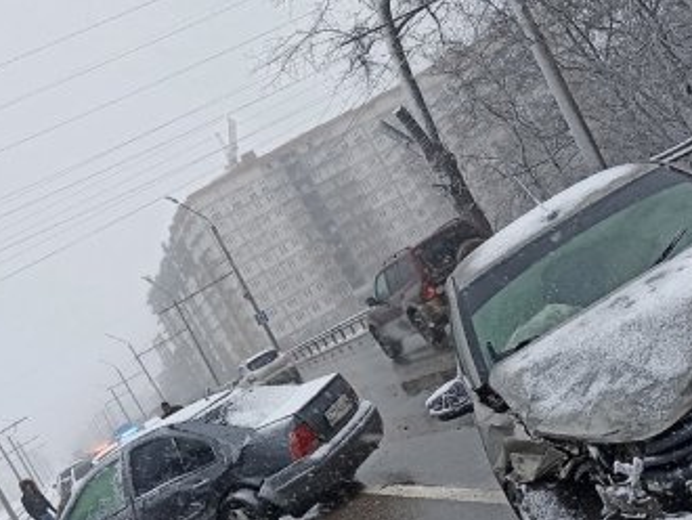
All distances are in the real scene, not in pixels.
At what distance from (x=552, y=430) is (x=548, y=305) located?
1.16 metres

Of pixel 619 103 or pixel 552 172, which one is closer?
pixel 619 103

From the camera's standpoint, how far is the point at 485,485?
7579 millimetres

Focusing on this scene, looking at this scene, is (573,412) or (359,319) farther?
(359,319)

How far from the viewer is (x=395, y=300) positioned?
1743cm

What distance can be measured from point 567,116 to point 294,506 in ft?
31.3

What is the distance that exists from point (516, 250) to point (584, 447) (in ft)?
6.05

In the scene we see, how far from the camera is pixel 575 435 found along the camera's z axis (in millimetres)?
4286

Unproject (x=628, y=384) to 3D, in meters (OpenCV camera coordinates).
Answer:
(1.24, 0.56, 4.21)

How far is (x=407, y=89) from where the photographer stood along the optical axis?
25248mm

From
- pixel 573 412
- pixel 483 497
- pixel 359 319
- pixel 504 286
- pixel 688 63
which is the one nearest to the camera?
pixel 573 412

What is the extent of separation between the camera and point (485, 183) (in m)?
47.5

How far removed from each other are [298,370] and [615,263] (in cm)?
2584

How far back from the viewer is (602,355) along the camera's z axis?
14.6 ft

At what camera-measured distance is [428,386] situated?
13438mm

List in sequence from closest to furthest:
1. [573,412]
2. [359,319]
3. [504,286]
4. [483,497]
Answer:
[573,412], [504,286], [483,497], [359,319]

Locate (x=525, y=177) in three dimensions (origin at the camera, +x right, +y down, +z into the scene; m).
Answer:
(5.87, -2.60, 32.18)

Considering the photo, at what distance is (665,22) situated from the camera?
2241 centimetres

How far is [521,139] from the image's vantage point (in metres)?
31.9

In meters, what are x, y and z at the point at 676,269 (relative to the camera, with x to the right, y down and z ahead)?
(1.66, 0.07, 4.88)

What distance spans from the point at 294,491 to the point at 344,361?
16.2m

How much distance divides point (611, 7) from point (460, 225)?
33.7 feet

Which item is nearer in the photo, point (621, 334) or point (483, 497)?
point (621, 334)
